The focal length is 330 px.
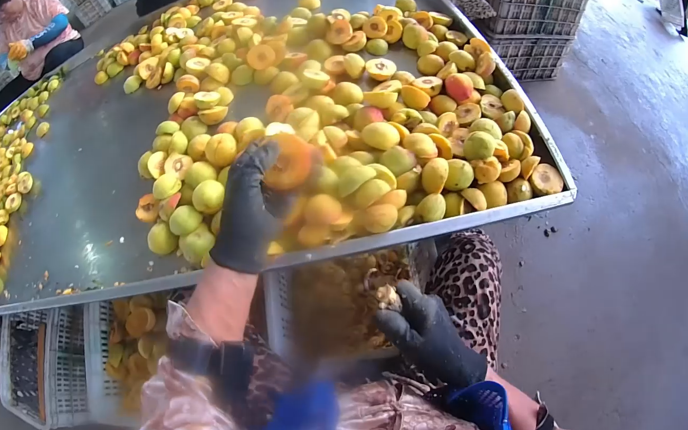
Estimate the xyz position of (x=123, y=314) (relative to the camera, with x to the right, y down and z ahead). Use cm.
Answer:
(-55.8, 24.7, 65.6)

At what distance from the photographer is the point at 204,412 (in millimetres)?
242

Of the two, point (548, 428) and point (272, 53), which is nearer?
point (548, 428)

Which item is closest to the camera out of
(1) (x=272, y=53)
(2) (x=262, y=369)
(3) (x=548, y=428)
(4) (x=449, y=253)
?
(3) (x=548, y=428)

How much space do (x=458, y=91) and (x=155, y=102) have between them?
2.445 ft

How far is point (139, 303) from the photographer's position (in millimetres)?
624

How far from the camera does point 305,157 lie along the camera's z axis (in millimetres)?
374

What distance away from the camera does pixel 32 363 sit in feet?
1.845

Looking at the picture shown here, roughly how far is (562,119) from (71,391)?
2278 mm

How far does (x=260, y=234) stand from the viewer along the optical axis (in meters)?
0.347

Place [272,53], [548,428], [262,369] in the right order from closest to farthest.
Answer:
[548,428], [262,369], [272,53]

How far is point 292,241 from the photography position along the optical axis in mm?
496

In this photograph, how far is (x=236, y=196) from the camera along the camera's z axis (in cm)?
34.0

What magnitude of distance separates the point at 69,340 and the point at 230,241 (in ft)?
2.909

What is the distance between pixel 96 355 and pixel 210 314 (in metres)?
0.604

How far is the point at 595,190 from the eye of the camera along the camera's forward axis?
103.3cm

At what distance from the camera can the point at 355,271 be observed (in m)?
0.819

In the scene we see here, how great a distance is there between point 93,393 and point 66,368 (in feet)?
0.745

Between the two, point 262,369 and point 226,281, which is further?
point 262,369

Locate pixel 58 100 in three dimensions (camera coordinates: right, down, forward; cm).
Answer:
(-111.6, -49.5, 85.7)

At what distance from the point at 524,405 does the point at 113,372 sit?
0.914 metres

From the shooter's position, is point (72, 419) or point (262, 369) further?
point (72, 419)

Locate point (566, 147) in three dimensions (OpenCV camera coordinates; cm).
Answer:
(95.3, -29.8, 112.1)
